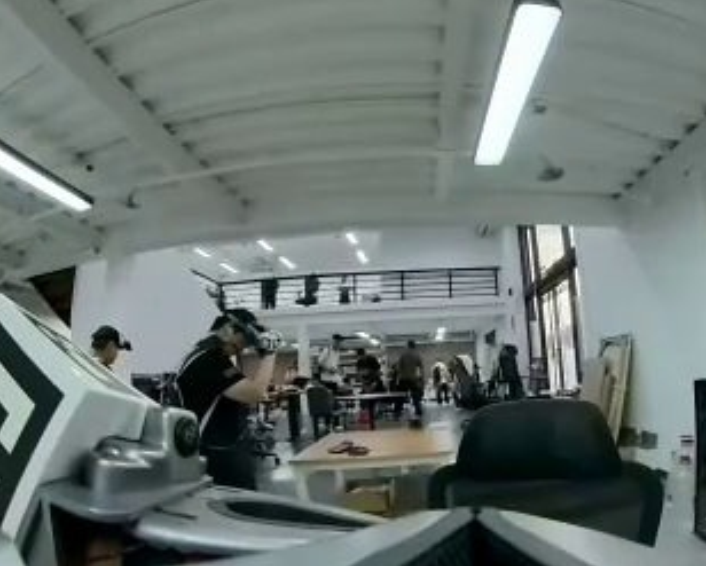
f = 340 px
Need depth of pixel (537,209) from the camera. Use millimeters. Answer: 3072 mm.
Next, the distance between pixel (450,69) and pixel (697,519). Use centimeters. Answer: 312.1 cm.
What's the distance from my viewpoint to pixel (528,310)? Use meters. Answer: 4.674 m.
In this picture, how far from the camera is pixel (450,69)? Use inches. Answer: 69.4 in.
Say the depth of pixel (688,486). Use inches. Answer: 49.7 in.
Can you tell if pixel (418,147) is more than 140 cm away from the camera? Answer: Yes.
